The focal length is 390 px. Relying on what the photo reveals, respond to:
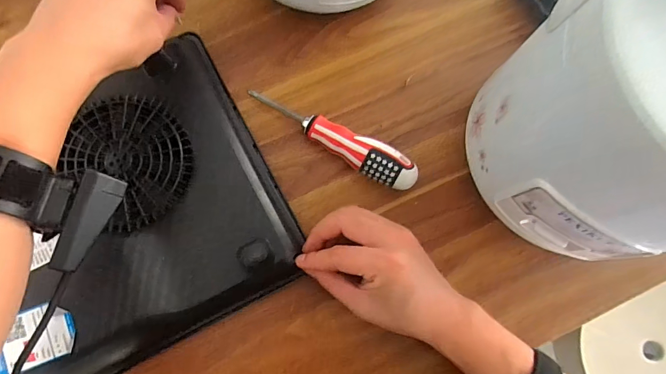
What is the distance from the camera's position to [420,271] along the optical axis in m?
0.318

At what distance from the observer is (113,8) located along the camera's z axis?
0.816 ft

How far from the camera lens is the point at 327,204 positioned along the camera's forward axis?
1.277 feet

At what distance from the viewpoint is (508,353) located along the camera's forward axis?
0.321 meters

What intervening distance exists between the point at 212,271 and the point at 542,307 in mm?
317

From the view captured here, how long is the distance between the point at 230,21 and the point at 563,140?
0.332 metres

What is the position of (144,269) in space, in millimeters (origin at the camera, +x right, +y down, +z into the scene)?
(-158, 68, 310)

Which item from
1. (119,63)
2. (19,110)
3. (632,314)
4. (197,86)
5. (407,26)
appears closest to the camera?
(19,110)

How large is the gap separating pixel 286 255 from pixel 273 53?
0.221 metres

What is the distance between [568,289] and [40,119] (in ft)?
1.528

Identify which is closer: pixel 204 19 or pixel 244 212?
pixel 244 212

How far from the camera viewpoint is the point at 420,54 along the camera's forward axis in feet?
1.453

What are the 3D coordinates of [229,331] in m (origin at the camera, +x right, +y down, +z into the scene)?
(-0.096, 0.133, 0.348)

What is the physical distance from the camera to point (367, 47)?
436 millimetres

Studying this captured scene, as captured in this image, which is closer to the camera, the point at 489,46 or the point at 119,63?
the point at 119,63

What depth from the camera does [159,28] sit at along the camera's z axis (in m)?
0.299

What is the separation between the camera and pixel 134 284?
304mm

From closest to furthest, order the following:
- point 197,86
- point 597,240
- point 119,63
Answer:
point 119,63 → point 597,240 → point 197,86

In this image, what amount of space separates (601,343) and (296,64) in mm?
641

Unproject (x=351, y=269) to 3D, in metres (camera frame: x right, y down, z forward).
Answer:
(0.013, 0.066, 0.312)

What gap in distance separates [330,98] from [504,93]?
0.539ft

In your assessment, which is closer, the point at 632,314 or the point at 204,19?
the point at 204,19

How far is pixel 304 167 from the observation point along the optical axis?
1.303 ft
